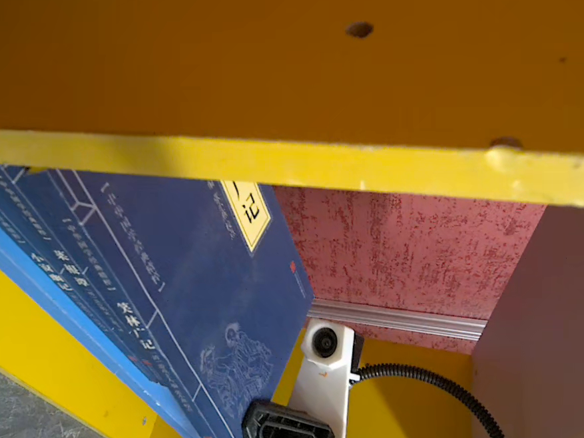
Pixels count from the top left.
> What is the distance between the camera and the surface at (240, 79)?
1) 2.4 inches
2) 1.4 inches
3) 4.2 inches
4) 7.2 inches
3
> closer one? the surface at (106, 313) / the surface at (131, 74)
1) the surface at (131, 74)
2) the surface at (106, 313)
1
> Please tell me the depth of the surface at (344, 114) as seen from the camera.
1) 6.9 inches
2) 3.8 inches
2
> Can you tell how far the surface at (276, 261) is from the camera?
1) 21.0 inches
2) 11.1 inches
2
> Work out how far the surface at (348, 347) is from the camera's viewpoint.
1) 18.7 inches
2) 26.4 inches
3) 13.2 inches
3
